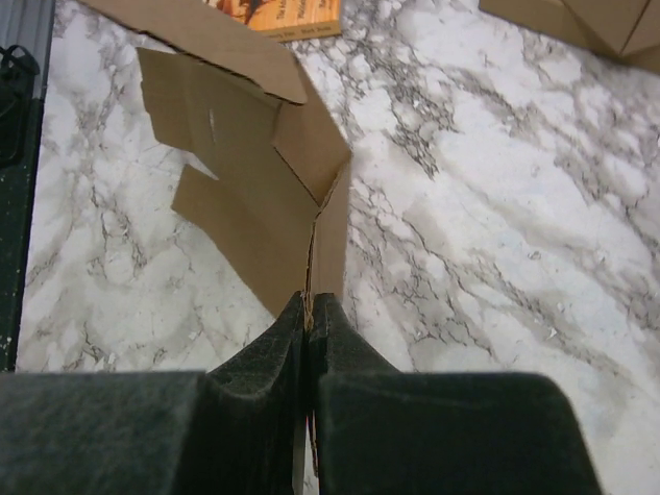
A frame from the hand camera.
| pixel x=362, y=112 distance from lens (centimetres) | 40.0 |
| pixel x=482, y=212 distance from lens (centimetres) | 32.5 |
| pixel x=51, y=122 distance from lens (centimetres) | 48.1 |
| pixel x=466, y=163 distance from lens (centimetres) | 35.0 |
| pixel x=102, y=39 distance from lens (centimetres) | 55.1 |
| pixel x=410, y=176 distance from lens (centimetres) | 35.3 |
